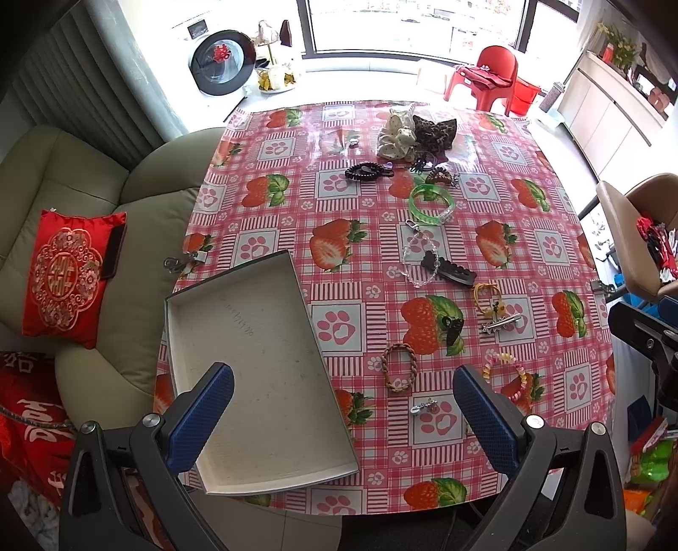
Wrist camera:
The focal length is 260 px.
**What's the depth to the worktop near (382, 263)? Answer in cm. Round it. Answer in JSON.**
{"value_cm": 36}

**What's the depth to the point at (386, 331)? Answer in cm. Round it. Answer in JSON.**
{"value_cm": 33}

**What's the depth to the point at (247, 129)? Answer in cm. Round it. Answer in JSON.**
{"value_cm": 51}

**What's the depth to the point at (429, 388)? Answer in cm. Round it. Answer in JSON.**
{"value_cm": 30}

**What's the depth to the point at (402, 371)? Answer in cm. Round it. Answer in JSON.**
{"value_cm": 31}

